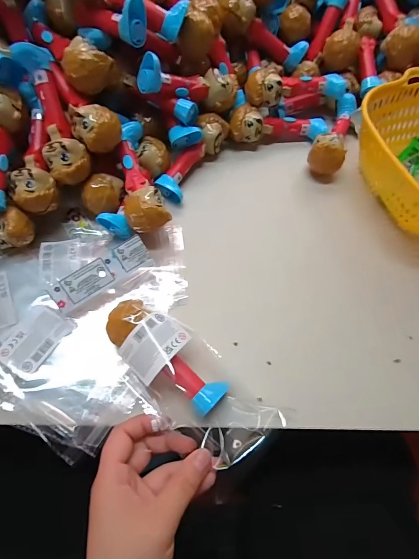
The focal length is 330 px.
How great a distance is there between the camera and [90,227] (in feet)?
1.246

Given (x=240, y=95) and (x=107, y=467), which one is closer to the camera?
(x=107, y=467)

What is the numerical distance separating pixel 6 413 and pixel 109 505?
0.122m

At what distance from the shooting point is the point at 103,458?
0.252 meters

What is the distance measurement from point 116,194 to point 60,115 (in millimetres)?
92

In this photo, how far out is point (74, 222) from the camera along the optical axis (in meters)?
0.381

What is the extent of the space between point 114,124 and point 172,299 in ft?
0.607

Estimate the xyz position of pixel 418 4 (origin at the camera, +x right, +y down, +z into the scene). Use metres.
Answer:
(0.297, -0.392, 0.466)

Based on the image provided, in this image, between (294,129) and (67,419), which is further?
(294,129)

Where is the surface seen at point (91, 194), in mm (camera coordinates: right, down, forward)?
(-126, -91, 350)

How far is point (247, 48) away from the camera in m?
0.437

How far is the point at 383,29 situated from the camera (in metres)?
0.442

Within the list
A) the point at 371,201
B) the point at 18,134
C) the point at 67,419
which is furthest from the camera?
the point at 371,201

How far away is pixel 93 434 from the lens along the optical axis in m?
0.269

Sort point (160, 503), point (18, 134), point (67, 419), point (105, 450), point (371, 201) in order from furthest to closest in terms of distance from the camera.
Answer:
1. point (371, 201)
2. point (18, 134)
3. point (67, 419)
4. point (105, 450)
5. point (160, 503)

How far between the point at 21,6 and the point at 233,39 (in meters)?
0.244

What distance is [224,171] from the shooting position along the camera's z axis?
426mm

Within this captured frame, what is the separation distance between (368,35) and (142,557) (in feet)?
2.021

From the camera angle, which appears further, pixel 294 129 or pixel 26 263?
pixel 294 129

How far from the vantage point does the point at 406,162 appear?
0.413 metres

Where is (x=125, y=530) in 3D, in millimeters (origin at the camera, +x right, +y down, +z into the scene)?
(-55, 165, 216)

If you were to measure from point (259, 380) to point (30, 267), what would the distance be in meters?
0.258

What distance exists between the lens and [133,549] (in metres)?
0.209
